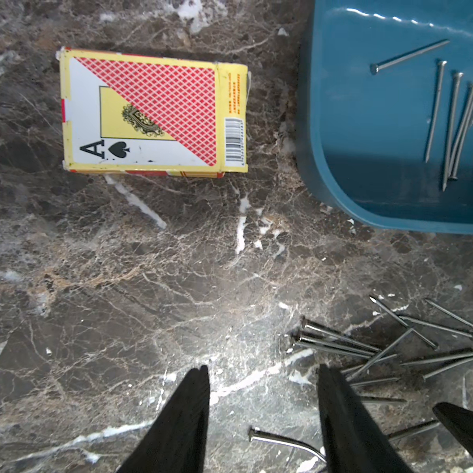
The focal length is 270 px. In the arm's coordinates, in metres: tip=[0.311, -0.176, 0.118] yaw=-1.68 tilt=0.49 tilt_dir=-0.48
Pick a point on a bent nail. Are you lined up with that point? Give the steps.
Bent nail: at (282, 440)
Where the gripper would land: (239, 301)
Error right in the image ≈ 0.033 m
Error up in the image ≈ -0.105 m
Image right, in the arm's axes = (cos(yaw), sin(yaw)) = (cos(-1.68), sin(-1.68)) = (-0.109, -0.994)
Image up, in the arm's axes = (-sin(yaw), cos(yaw)) = (0.994, -0.109)
Move = error right * image right + error up * image up = 0.033 * (-0.109, -0.994) + (-0.105) * (0.994, -0.109) = (-0.108, -0.021) m
Target = tip + move = (0.311, -0.176) + (-0.108, -0.021) = (0.203, -0.197) m
Distance to move = sqrt((-0.108)^2 + (-0.021)^2) = 0.110 m
Lined up (within 0.02 m)? 0.110 >= 0.02, so no
